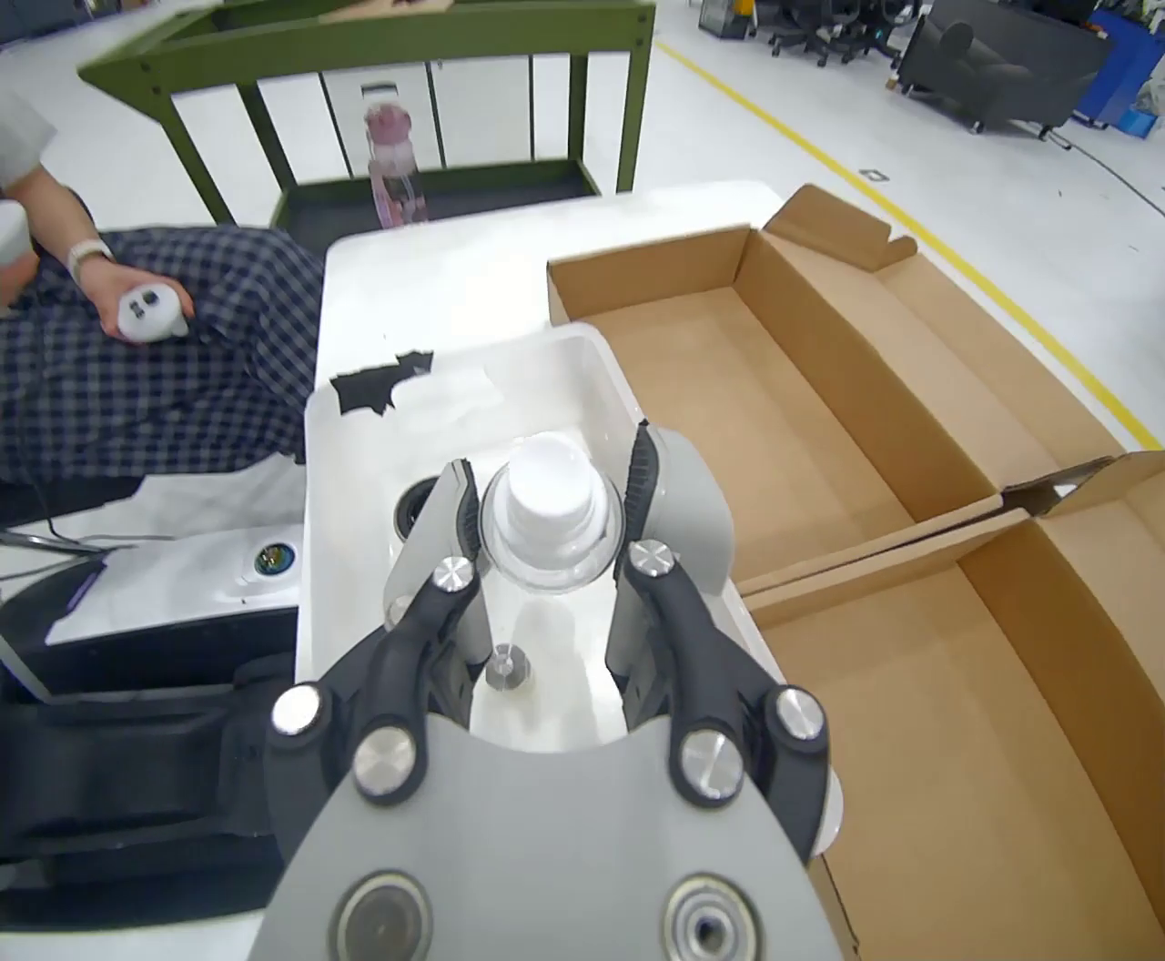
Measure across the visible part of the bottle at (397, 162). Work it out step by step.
True span ≈ 8.6 cm
Edges: (369, 168), (415, 159)
Span in pixels = √((415 − 369)² + (168 − 159)²) = 47 px
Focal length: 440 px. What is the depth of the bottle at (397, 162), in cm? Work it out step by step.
Depth = focal length × true span / span in pixels = 440 × 8.6 / 47 = 80.5 cm
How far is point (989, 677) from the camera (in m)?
0.252
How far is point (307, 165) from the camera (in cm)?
190.8
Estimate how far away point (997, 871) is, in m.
0.198
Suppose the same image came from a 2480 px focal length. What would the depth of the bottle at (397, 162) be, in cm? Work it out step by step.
Depth = focal length × true span / span in pixels = 2480 × 8.6 / 47 = 453.8 cm
